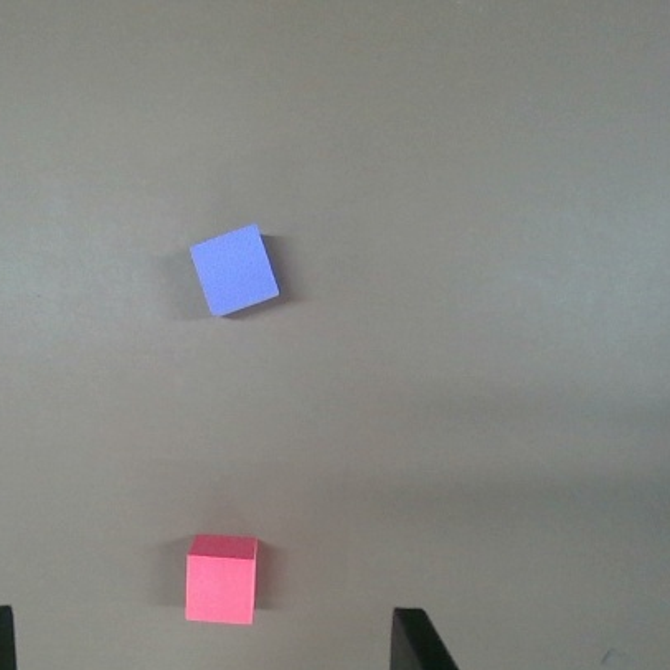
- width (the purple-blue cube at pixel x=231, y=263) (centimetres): 5.8
